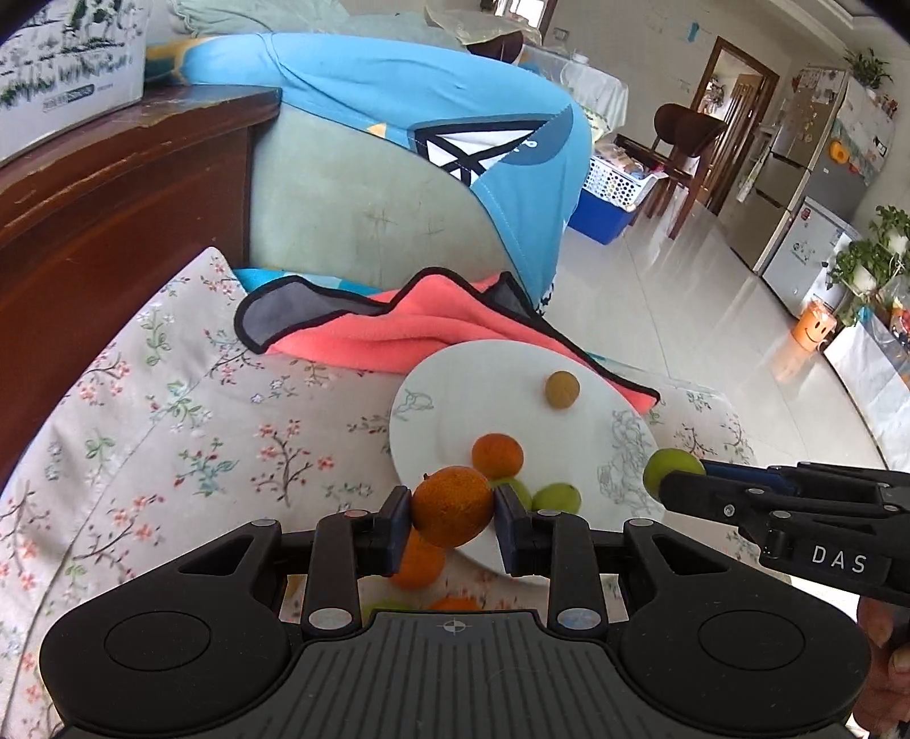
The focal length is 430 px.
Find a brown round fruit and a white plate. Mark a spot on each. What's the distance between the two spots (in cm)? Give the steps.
Brown round fruit: at (562, 390), depth ~ 31.6 cm
White plate: at (586, 414), depth ~ 32.8 cm
Difference in the image plane ~ 3.0 cm
Depth difference = 32.8 - 31.6 = 1.2 cm
Straight-line distance = sqrt(difference in the image plane**2 + depth difference**2) = sqrt(3.0**2 + 1.2**2) = 3.2 cm
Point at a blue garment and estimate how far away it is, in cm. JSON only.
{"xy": [444, 142], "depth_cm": 31.3}
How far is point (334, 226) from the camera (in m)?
0.383
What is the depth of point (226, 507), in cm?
20.9
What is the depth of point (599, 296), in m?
1.293
